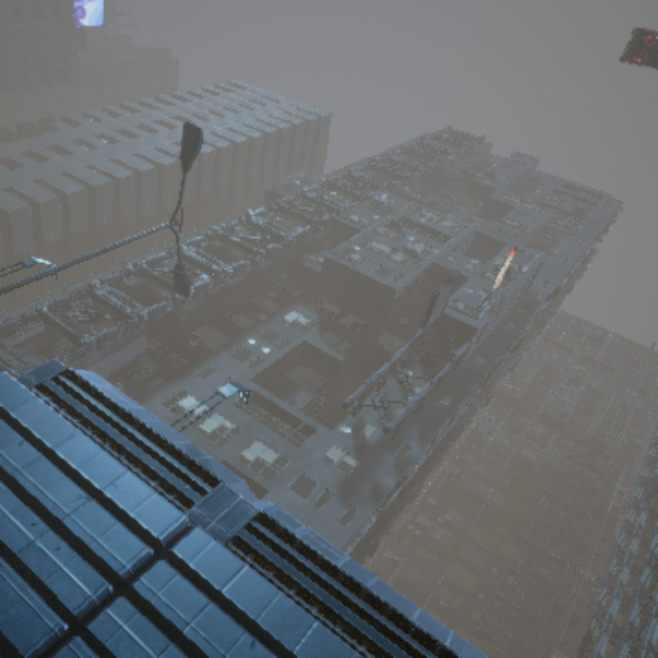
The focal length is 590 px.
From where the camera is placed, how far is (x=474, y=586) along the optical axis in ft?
187

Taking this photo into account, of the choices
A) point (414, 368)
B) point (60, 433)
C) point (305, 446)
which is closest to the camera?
point (60, 433)

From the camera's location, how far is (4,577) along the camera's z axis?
28.7ft

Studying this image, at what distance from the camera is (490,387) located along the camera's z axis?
5092 cm

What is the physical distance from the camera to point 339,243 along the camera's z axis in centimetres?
4973

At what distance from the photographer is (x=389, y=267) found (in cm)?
4481

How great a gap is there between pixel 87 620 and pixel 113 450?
4068mm

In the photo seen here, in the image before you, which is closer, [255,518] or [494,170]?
[255,518]

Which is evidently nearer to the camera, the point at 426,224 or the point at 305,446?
the point at 305,446

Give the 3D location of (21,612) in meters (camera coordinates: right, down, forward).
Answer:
(-4.83, 4.46, 8.39)

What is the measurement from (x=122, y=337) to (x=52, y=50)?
61169 mm

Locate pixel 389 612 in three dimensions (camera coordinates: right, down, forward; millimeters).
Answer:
(1029, 5107, 10592)

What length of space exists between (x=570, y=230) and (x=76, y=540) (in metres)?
64.0

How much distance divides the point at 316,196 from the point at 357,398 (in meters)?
26.3

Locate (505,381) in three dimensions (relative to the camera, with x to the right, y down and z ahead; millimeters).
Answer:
(22611, 7246, 82564)

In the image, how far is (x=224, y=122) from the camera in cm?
7336

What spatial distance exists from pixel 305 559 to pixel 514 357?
48844mm

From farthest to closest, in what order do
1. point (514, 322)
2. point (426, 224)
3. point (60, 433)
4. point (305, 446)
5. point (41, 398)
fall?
point (426, 224) → point (514, 322) → point (305, 446) → point (41, 398) → point (60, 433)

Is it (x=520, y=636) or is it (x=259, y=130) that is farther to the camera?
(x=259, y=130)

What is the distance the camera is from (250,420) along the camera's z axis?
108 feet

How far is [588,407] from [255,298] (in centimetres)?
5812

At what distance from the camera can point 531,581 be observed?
5761 centimetres

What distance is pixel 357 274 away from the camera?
4344 cm
